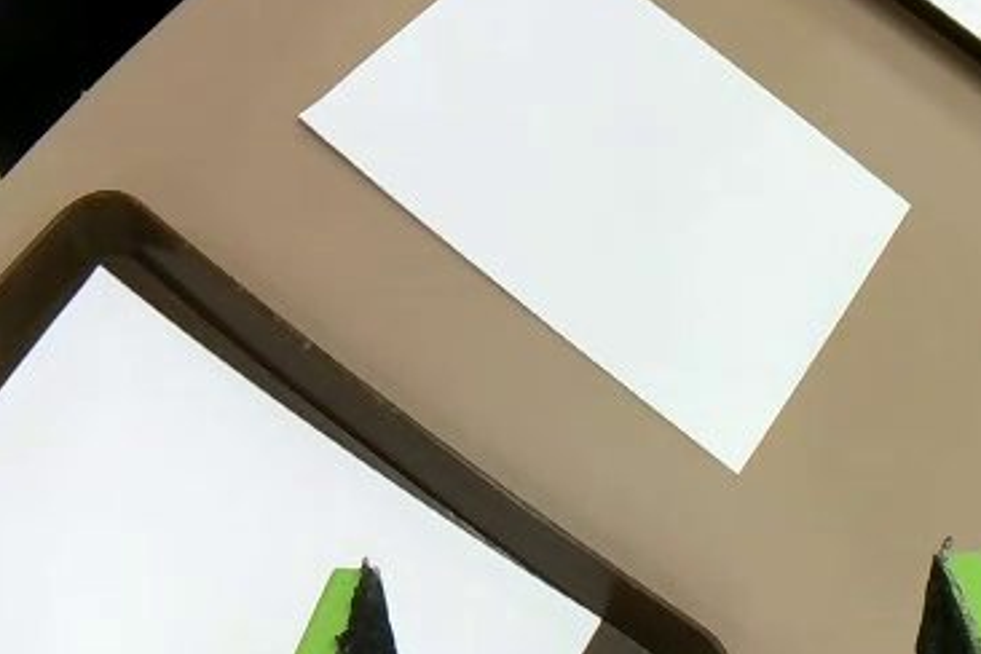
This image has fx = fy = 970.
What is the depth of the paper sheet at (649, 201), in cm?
55.0
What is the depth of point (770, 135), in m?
0.570
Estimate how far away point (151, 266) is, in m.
0.432
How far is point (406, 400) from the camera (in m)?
0.451
